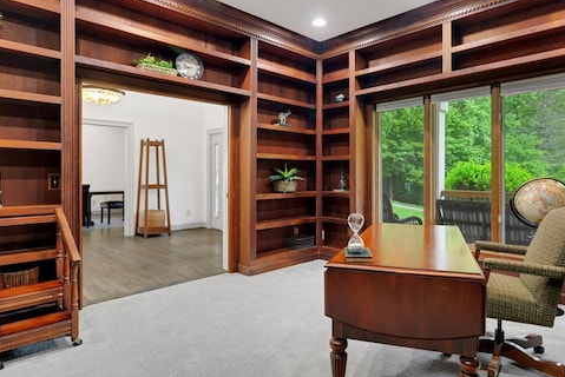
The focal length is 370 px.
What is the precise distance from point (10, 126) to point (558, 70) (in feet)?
15.6

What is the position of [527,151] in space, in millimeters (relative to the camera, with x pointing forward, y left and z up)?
(3454, -2489, 375)

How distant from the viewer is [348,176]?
16.2 ft

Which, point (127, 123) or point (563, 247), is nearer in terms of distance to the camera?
point (563, 247)

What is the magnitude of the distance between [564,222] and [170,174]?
701cm

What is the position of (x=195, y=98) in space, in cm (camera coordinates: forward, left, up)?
(423, 97, 103)

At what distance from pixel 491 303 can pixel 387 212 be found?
9.24ft

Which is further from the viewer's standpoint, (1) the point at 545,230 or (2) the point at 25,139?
(2) the point at 25,139

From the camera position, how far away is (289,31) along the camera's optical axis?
4.60 m

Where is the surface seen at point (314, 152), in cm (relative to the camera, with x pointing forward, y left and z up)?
(532, -48, 53)

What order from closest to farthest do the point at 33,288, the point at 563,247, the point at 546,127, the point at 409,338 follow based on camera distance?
the point at 409,338
the point at 563,247
the point at 33,288
the point at 546,127

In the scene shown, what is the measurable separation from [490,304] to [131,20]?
389cm

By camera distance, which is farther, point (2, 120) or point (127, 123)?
point (127, 123)

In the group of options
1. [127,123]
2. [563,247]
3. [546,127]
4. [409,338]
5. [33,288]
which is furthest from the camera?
[127,123]

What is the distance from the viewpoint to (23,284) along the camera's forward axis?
122 inches

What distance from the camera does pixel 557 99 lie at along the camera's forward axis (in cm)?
326

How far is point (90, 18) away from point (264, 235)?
9.62 ft

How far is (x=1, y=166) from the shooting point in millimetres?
3101

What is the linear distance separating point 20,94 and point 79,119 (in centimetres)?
56

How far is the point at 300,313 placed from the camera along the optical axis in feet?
10.3

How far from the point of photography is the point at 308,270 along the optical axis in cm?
456

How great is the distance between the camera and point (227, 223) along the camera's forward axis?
462 centimetres

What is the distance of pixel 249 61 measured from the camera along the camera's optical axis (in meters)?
4.30
